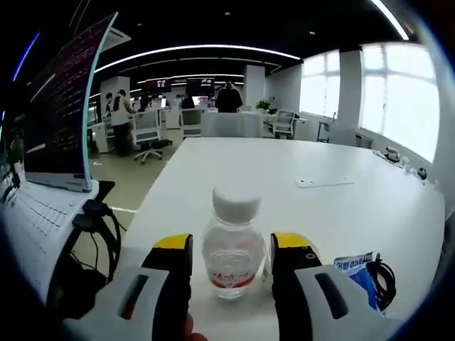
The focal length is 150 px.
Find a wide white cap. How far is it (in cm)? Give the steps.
Position in the image: (236, 197)
Edge pixels: (212, 201), (260, 201)
Size in pixels = 260 − 212 = 48 px
True size ≈ 2.9 cm
Depth = focal length × true size / size in pixels = 150 × 2.9 / 48 = 9.1 cm
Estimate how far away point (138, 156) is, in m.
2.45
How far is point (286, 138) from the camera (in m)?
3.25
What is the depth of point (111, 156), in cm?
259.0
